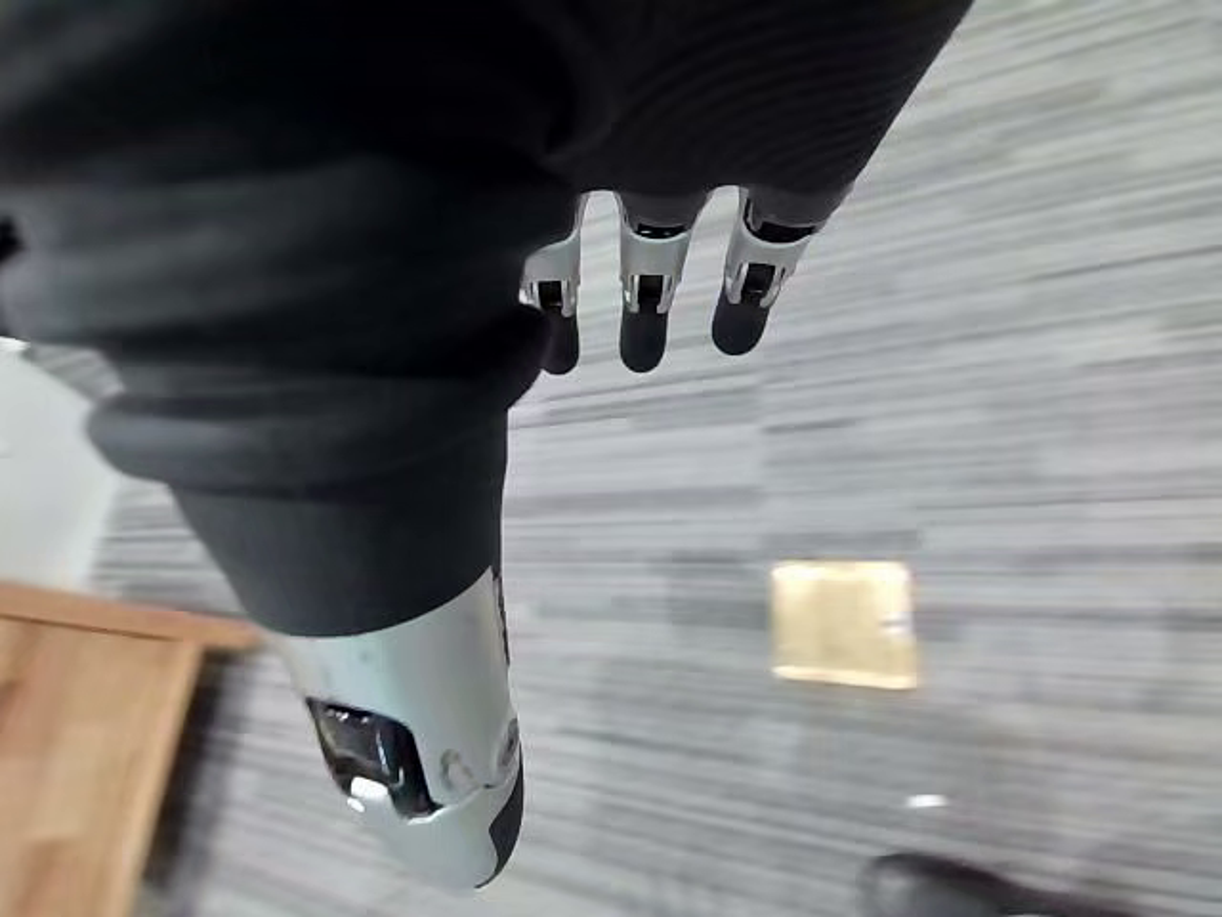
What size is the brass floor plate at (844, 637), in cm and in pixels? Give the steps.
Actual size ~ 10.8 cm
Edge pixels: (844, 562), (844, 682)
Size in the image = 682 - 562 = 120 px
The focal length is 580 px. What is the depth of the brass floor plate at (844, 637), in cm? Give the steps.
Depth = focal length * actual size / size in the image = 580 * 10.8 / 120 = 52.2 cm
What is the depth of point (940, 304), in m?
0.609
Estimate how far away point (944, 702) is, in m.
0.479
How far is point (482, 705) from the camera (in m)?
0.079
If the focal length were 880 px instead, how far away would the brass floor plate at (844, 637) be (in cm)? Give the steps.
Depth = focal length * actual size / size in the image = 880 * 10.8 / 120 = 79.2 cm
